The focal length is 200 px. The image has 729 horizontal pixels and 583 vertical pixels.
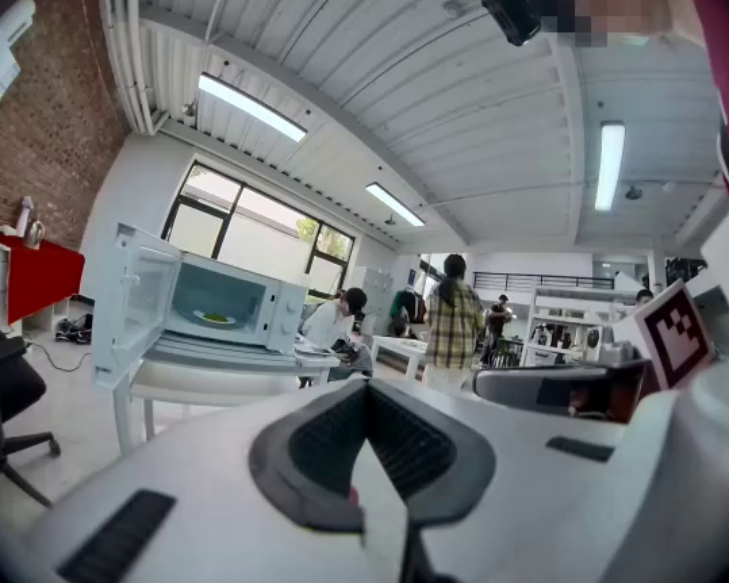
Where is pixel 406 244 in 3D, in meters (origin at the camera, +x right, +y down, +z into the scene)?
(0.917, -1.031, 4.325)

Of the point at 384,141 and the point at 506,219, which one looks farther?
the point at 506,219

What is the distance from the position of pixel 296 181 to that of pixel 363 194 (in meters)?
1.11

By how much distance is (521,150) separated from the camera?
1399mm

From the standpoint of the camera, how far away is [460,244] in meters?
3.57

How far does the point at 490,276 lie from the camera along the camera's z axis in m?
4.21

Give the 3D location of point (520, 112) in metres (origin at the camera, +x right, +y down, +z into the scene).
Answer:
(1.255, -1.407, 1.043)

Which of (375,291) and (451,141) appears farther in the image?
(375,291)

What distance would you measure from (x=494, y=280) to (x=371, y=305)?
2862 millimetres

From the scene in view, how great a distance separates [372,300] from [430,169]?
7.824ft

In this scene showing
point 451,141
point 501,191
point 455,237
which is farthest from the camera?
point 455,237

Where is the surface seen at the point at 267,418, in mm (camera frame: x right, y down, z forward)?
(-33, 44, 60)

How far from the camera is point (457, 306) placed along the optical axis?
1316 mm

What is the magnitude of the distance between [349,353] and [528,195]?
270.0 centimetres

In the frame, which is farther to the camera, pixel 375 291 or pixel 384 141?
pixel 375 291

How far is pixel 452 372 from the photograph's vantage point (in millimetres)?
1319

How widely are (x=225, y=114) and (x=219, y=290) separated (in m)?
2.51

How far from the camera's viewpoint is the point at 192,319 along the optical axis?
1.649 feet

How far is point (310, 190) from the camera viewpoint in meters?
3.15

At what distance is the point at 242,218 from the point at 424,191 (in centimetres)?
271.0

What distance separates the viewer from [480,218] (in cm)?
277.7

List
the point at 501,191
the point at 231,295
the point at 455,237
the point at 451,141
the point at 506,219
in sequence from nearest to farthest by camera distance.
1. the point at 231,295
2. the point at 451,141
3. the point at 501,191
4. the point at 506,219
5. the point at 455,237

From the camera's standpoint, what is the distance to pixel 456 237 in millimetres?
3320
